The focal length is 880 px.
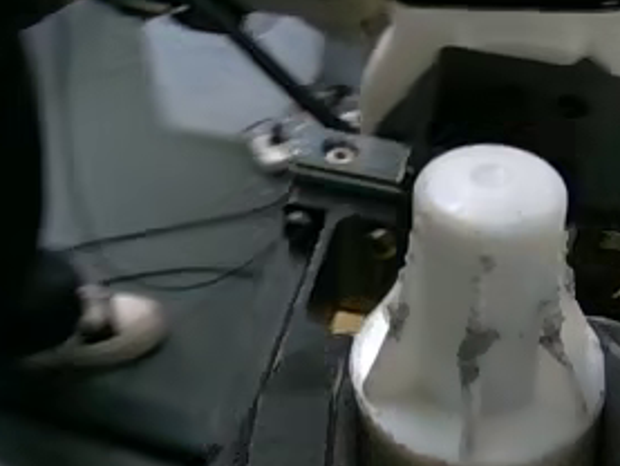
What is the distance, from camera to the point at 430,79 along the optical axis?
0.508 feet

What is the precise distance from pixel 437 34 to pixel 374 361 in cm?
8.9

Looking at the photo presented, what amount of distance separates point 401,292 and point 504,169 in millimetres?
15

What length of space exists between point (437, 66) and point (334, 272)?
0.042 metres

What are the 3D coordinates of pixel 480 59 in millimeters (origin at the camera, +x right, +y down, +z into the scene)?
(31, -32, 160)

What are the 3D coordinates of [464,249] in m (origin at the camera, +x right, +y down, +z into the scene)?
(0.013, 0.002, 0.073)

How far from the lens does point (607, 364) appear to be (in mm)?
84

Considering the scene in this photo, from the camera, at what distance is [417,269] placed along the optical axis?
0.079 m

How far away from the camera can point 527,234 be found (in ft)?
0.236

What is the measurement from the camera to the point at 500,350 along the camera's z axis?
76mm

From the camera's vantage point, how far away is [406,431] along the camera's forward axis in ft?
0.264

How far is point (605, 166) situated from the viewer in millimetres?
141

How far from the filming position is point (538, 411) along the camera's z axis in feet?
0.258

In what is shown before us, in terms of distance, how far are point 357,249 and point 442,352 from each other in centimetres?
6.5

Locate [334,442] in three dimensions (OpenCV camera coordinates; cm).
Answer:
(0.2, 1.8, 7.4)

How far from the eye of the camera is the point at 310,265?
140 millimetres
